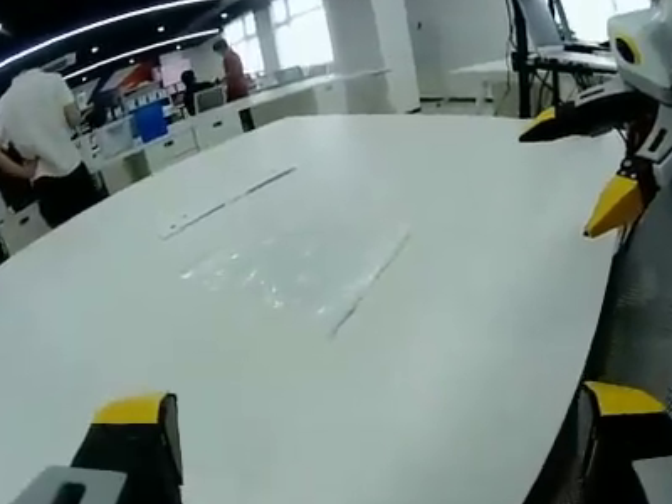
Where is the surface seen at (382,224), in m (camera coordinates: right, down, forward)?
(0.056, -0.034, 0.433)

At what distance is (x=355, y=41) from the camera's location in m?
4.256

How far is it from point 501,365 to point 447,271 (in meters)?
0.122

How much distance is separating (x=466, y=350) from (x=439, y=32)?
524.2 centimetres

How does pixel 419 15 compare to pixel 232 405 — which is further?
pixel 419 15

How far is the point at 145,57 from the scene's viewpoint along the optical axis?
5.473 meters

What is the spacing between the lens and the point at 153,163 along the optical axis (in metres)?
2.199

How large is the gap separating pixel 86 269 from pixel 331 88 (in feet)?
11.144

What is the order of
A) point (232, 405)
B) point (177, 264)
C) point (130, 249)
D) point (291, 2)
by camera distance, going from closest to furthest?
point (232, 405), point (177, 264), point (130, 249), point (291, 2)

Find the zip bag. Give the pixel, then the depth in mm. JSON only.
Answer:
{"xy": [293, 273], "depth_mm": 382}

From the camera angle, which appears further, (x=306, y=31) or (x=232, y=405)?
(x=306, y=31)

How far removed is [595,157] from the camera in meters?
0.472

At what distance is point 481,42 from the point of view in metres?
3.885

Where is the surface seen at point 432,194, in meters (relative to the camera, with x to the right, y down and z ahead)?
(0.133, -0.080, 0.476)

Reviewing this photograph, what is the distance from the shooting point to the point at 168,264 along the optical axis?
0.467 m

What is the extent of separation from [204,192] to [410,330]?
0.597 meters

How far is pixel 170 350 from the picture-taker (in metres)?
0.311

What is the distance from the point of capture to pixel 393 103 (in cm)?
432.9
